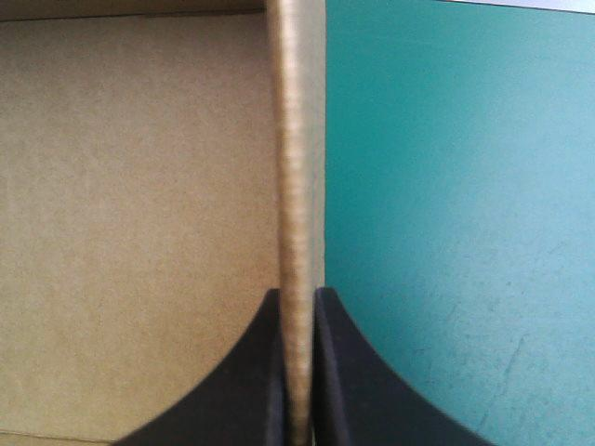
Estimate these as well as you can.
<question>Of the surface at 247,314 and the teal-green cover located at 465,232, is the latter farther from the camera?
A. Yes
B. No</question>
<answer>A</answer>
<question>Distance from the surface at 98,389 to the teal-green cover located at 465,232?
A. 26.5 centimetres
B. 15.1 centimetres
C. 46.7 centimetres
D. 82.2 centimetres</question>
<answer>A</answer>
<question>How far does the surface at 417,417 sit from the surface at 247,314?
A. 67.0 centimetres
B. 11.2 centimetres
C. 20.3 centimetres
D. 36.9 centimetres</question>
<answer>B</answer>
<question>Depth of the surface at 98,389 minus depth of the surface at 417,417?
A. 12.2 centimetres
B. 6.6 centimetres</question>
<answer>A</answer>
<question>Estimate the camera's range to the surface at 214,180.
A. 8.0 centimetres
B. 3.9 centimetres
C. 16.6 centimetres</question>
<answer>C</answer>
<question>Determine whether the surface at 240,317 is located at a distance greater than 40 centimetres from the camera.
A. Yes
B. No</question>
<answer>B</answer>
